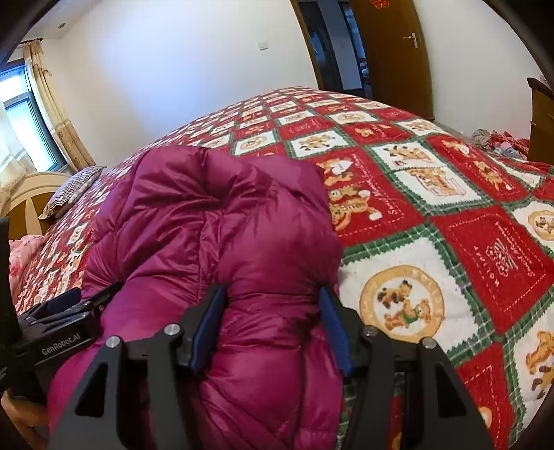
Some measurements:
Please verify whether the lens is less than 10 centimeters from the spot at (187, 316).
Yep
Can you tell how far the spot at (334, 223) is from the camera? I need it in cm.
15.9 centimeters
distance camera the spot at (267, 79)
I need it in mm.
1687 millimeters
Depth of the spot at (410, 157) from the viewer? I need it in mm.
189 millimeters
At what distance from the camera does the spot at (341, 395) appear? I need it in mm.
73 millimeters
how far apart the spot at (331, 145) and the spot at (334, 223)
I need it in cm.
15.3 centimeters
